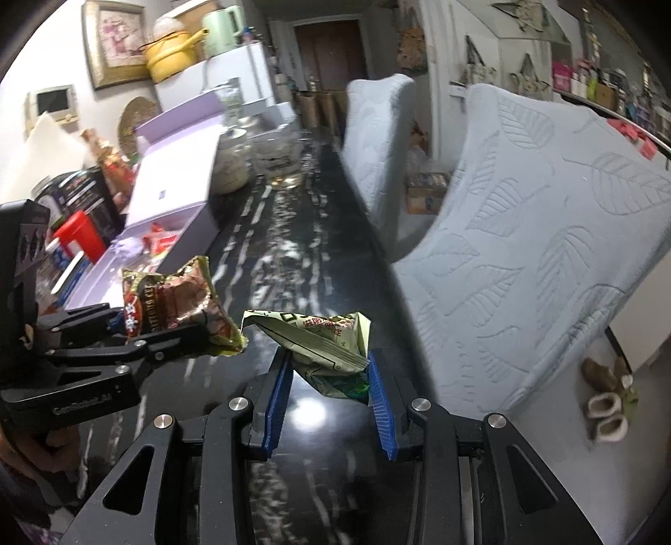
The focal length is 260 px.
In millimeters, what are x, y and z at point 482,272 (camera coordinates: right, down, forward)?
(251, -22, 374)

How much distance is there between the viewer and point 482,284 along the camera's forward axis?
371mm

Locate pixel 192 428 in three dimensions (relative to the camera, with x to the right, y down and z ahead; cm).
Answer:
(-4.4, 4.6, 6.6)

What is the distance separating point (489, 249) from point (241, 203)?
46.3cm

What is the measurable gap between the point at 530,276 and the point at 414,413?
338 millimetres

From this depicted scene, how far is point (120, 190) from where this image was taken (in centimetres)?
43.9

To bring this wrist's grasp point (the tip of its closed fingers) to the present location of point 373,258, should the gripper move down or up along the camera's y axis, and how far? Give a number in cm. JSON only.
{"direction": "up", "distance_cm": 6.8}

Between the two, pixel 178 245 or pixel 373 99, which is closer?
pixel 178 245

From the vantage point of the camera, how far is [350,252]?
310 mm

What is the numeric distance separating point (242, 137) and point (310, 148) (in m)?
0.274

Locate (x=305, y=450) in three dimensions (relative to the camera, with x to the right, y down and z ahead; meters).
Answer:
(-0.018, 0.119, 0.160)

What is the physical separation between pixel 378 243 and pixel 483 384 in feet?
0.909

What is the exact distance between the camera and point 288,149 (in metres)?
0.422

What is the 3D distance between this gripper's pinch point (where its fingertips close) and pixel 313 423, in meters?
0.081

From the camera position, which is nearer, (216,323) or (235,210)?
(216,323)

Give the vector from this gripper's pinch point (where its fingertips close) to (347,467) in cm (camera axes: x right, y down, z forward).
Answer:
(1.1, 8.9, 1.7)

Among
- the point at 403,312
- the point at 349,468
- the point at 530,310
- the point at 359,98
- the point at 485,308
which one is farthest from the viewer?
the point at 359,98

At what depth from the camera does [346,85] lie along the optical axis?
2.917 m

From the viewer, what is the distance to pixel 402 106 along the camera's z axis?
46.9cm

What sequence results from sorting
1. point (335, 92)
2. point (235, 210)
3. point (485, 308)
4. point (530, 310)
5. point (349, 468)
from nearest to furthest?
point (349, 468) → point (530, 310) → point (485, 308) → point (235, 210) → point (335, 92)

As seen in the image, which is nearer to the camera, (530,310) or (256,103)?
(530,310)

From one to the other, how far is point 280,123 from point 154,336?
667mm

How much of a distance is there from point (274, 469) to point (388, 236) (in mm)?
694

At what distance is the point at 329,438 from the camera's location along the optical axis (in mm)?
164

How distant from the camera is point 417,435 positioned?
0.216ft

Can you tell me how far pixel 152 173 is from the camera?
1.330 ft

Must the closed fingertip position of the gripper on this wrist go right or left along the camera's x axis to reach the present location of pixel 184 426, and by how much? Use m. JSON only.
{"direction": "left", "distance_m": 0.049}
